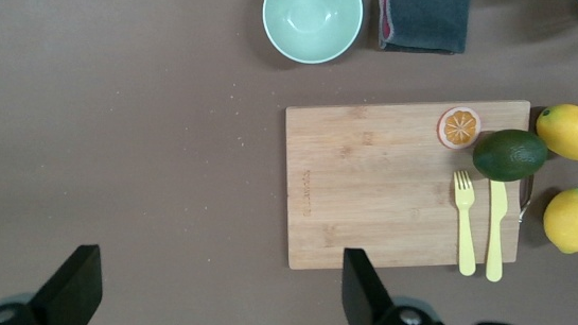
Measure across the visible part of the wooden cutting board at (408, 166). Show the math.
Physical size ≈ 23.6 cm
Edges: (407, 104), (411, 265)
Size in pixels = √((411 - 407)² + (265 - 104)²) = 161 px
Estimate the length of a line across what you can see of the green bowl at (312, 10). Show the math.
Physical size ≈ 12.0 cm
Edges: (263, 12), (362, 12)
Size in pixels = 362 - 263 = 99 px
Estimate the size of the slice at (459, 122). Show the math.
Physical size ≈ 5.7 cm
Edges: (459, 106), (459, 148)
Size in pixels = 148 - 106 = 42 px
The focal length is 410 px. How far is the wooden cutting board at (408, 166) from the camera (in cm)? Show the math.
Distance = focal length × physical size / size in pixels = 410 × 23.6 / 161 = 60.1 cm
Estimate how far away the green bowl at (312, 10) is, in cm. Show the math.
Distance = focal length × physical size / size in pixels = 410 × 12.0 / 99 = 49.7 cm
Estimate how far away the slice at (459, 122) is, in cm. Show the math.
Distance = focal length × physical size / size in pixels = 410 × 5.7 / 42 = 55.6 cm
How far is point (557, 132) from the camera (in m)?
0.523
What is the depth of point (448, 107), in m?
0.550
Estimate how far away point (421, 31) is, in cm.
51.9
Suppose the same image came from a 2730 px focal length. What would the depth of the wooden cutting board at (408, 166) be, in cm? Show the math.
Distance = focal length × physical size / size in pixels = 2730 × 23.6 / 161 = 400.2 cm
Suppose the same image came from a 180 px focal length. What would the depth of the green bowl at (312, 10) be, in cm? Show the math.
Distance = focal length × physical size / size in pixels = 180 × 12.0 / 99 = 21.8 cm
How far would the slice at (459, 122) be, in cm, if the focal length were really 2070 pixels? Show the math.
Distance = focal length × physical size / size in pixels = 2070 × 5.7 / 42 = 280.9 cm
